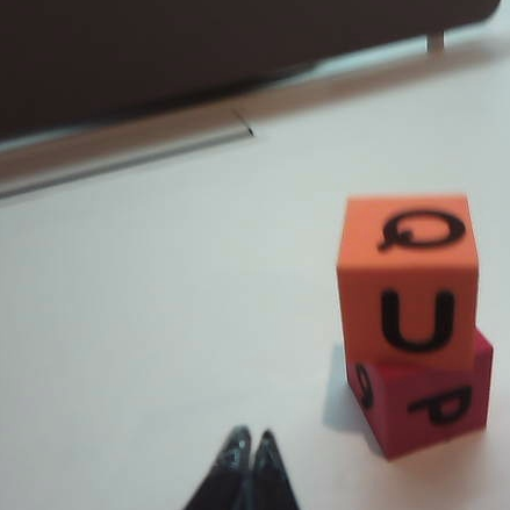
Is the red block near column 425, row 401 less than 20 centimetres from where the fingers end? -> Yes
Estimate the straight-line distance from the gripper tips to the orange block near column 408, row 279. I need it in centimetres. Round it. -> 12
